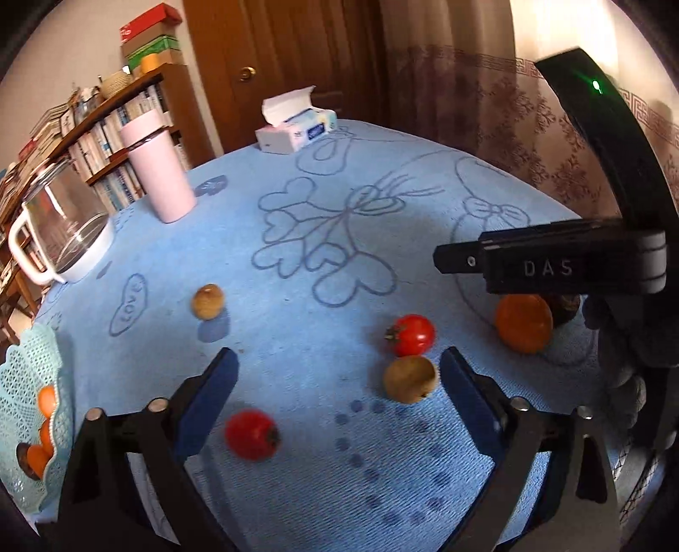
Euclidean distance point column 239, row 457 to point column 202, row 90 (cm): 127.5
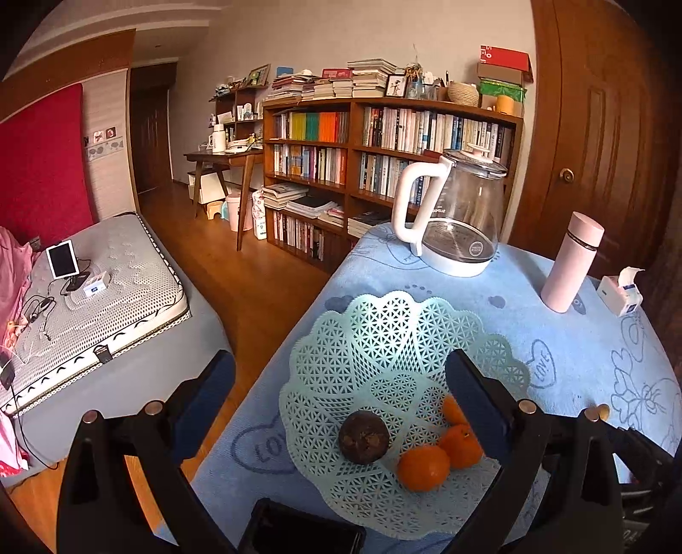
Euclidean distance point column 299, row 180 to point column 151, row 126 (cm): 452.0
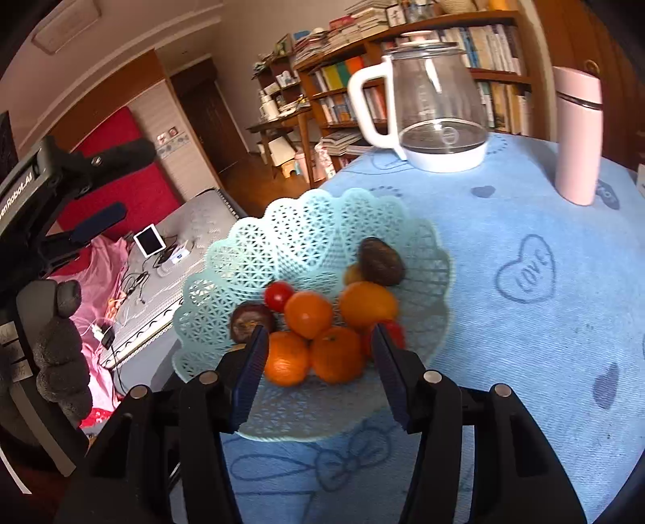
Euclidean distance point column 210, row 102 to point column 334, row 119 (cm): 433.3
